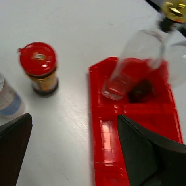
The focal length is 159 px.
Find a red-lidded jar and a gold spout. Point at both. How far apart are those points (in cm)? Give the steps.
Red-lidded jar: pixel (39, 66), depth ≈ 27.1 cm
Gold spout: pixel (179, 11), depth ≈ 16.7 cm
Offset across the image ≈ 18.1 cm
Depth offset = 27.1 − 16.7 = 10.4 cm
Total distance = √(offset across the image² + depth offset²) = √(18.1² + 10.4²) = 20.9 cm
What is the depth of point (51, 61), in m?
0.277
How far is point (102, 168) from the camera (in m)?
0.317
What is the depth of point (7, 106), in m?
0.291
